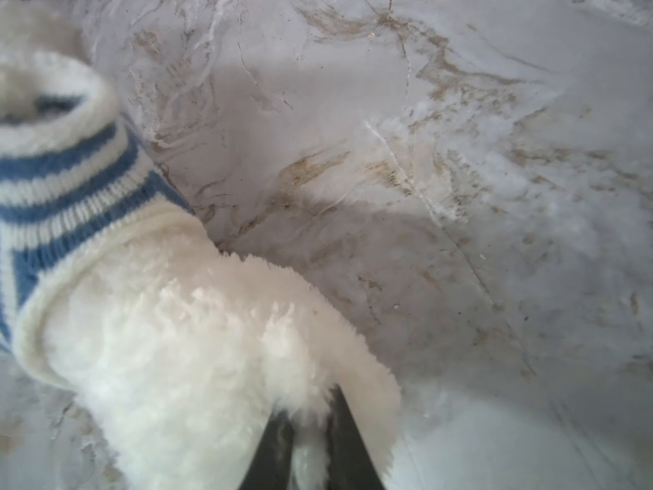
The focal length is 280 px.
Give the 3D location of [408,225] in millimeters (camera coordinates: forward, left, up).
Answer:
(178, -49, 11)

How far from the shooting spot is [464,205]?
170 millimetres

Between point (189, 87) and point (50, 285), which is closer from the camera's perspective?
point (50, 285)

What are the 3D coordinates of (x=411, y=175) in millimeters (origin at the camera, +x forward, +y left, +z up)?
(183, -52, 41)

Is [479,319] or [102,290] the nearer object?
[102,290]

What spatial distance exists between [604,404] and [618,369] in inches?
0.63

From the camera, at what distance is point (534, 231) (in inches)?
6.17

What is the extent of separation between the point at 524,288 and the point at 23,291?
0.709 ft

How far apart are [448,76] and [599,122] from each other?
82 mm

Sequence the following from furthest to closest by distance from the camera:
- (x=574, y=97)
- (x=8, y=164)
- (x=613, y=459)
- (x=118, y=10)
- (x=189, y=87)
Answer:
(x=118, y=10), (x=189, y=87), (x=574, y=97), (x=613, y=459), (x=8, y=164)

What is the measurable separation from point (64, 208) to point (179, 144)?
0.185 metres

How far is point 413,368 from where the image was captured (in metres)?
0.162

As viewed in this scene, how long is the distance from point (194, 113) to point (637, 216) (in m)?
0.314

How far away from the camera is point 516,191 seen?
0.163 meters

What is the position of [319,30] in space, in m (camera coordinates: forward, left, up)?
(0.231, 0.006, 0.165)

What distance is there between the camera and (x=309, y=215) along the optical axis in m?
0.200

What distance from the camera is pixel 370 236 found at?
0.184 meters

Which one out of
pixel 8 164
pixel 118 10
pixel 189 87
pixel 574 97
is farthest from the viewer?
pixel 118 10

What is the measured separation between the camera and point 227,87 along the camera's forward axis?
0.253 metres

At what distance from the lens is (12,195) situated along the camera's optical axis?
0.090 meters

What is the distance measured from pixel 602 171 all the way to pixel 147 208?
0.215 meters

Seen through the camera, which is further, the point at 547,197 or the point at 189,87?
the point at 189,87

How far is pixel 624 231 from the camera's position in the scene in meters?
0.145
